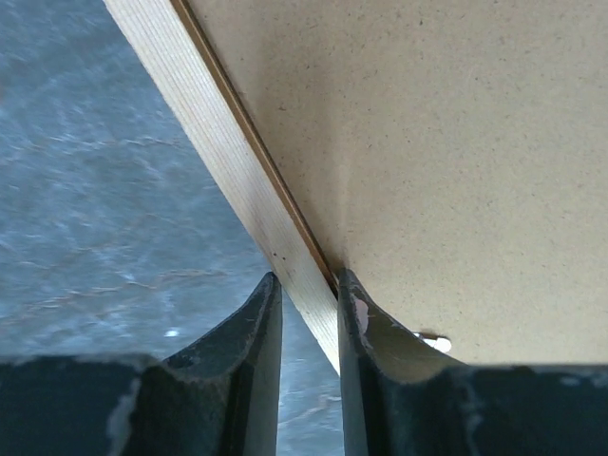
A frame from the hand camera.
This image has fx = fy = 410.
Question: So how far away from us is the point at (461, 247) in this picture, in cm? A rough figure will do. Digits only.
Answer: 15

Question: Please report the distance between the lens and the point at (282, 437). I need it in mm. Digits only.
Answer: 217

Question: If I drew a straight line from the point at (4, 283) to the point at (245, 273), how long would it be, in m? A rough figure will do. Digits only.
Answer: 0.10

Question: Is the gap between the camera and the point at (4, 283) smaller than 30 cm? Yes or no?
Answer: yes

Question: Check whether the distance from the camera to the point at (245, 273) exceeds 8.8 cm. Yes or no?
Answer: yes

